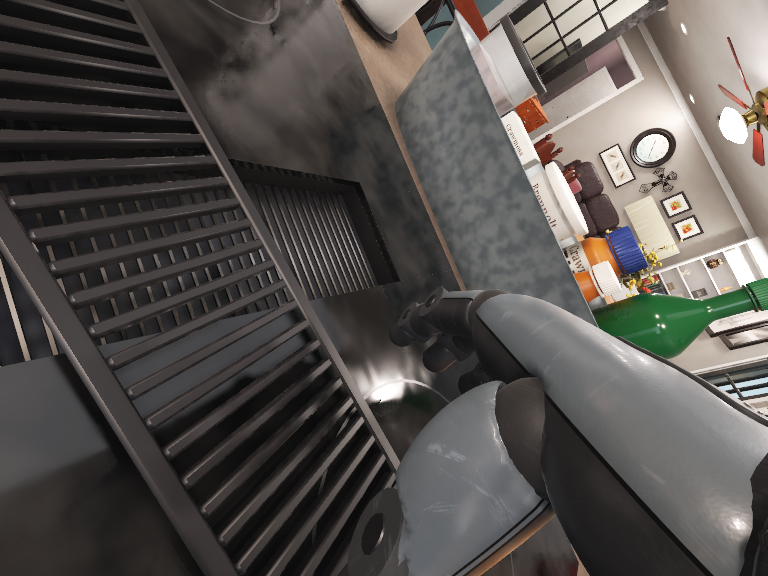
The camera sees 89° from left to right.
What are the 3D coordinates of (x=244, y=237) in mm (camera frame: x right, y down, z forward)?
(-85, -31, 238)

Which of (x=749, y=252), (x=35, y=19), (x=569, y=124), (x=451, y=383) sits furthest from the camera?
(x=569, y=124)

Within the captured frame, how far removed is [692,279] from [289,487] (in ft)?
24.706

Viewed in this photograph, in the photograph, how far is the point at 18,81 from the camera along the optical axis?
5.80 inches

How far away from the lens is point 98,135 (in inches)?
6.41

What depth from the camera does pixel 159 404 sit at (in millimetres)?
149

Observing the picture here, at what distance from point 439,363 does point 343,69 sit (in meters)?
0.329

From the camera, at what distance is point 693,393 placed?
6.5cm

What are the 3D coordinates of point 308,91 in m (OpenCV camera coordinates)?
(-0.063, -0.164, 0.326)

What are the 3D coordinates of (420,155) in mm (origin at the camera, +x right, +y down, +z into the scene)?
(43, -156, 460)

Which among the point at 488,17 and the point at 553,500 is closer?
the point at 553,500

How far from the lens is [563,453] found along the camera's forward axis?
0.218 ft

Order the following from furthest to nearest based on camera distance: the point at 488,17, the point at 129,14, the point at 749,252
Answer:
1. the point at 749,252
2. the point at 488,17
3. the point at 129,14

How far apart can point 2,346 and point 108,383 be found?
0.042m

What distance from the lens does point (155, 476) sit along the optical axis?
133 mm

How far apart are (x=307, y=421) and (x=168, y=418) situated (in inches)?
2.80

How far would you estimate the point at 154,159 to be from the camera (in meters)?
0.179

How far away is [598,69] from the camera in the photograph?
7495 mm

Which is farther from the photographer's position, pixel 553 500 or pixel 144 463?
pixel 144 463

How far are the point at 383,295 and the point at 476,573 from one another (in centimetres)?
22.1

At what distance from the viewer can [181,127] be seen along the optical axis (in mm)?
207

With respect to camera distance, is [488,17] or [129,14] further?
[488,17]
